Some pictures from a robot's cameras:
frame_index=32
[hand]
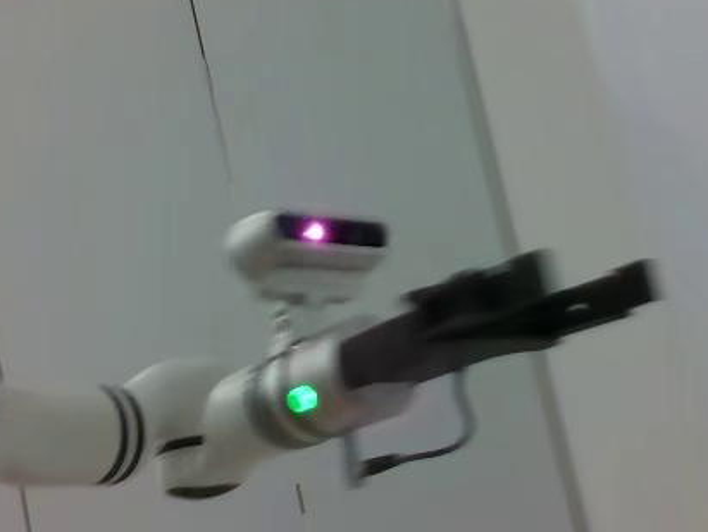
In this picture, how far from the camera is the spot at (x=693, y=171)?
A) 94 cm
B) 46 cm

A) 94 cm

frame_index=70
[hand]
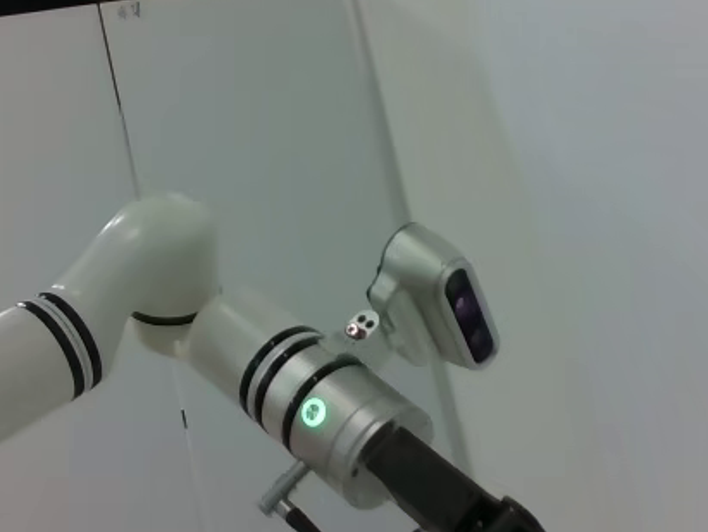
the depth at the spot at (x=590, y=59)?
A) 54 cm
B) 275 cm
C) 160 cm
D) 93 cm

D) 93 cm

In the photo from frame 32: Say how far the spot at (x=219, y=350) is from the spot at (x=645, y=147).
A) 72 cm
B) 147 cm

A) 72 cm

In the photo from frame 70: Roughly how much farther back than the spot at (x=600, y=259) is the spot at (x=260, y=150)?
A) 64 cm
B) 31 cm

A) 64 cm

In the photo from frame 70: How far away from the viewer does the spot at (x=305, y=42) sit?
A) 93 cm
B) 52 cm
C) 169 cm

C) 169 cm

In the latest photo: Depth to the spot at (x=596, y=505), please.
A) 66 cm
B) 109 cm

B) 109 cm

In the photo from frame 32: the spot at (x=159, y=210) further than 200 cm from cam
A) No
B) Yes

A) No

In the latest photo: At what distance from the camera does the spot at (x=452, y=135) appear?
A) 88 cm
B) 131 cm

B) 131 cm

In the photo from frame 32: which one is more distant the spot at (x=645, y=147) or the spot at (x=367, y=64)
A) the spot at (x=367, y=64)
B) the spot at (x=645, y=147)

A) the spot at (x=367, y=64)

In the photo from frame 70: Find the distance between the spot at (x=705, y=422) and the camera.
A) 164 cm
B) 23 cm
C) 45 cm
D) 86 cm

D) 86 cm

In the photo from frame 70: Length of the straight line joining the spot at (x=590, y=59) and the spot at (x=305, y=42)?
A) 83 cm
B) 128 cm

A) 83 cm

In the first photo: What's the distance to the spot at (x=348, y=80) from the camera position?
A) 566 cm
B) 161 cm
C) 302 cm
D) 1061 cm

B) 161 cm

